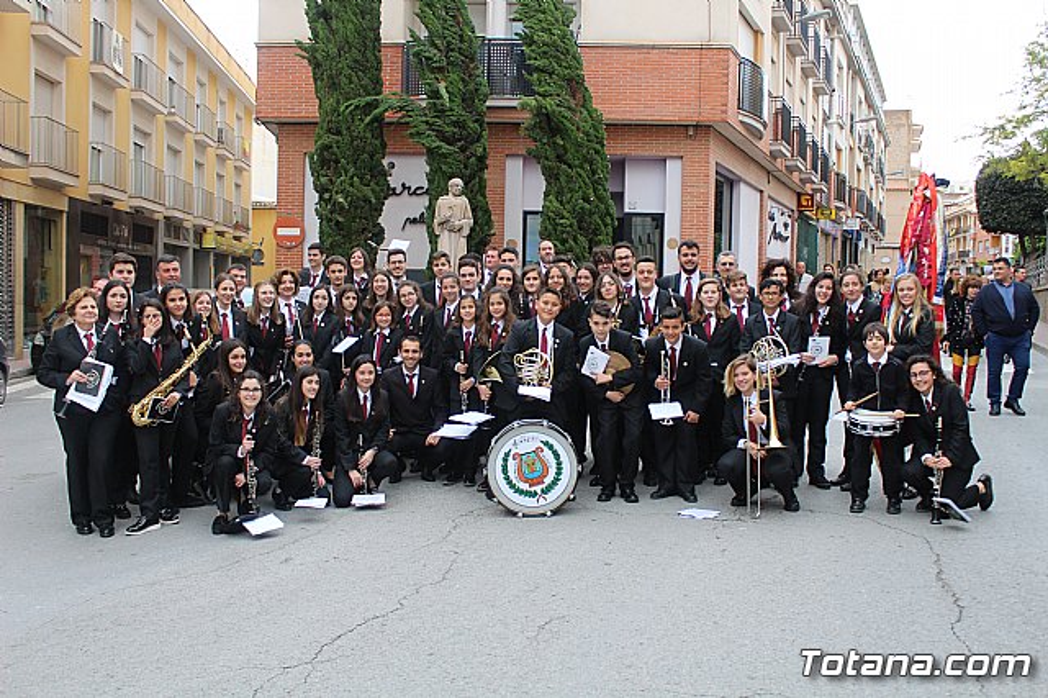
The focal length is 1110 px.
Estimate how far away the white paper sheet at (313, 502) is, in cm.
853.9
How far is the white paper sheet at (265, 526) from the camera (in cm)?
774.6
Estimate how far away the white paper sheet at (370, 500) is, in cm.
860.9
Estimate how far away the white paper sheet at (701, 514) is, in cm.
835.2
